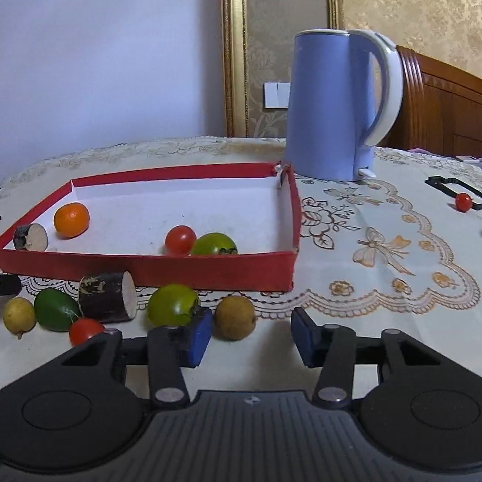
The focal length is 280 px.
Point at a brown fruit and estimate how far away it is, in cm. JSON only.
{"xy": [234, 317], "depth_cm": 15.2}
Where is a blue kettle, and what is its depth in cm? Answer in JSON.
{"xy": [333, 108], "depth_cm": 33.6}
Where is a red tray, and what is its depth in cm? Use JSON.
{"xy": [151, 273], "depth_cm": 19.1}
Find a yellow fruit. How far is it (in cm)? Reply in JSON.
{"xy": [19, 315], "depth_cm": 14.7}
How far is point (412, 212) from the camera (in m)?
0.30
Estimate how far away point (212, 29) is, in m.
0.73
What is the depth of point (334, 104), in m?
0.33
